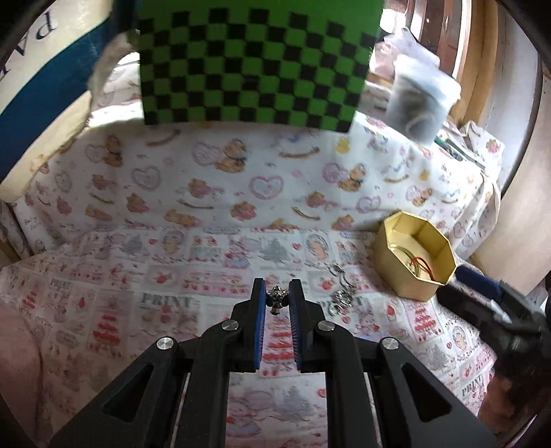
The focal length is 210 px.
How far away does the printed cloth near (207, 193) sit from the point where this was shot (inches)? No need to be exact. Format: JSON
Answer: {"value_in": 9}
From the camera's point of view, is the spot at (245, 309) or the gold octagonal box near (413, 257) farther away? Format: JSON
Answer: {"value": "gold octagonal box near (413, 257)"}
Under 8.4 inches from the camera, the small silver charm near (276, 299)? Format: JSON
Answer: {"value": true}
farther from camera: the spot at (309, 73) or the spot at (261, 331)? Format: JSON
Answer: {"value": "spot at (309, 73)"}
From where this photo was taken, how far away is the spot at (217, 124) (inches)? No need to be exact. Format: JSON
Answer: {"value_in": 6}
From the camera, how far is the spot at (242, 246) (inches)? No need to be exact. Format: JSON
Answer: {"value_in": 9}
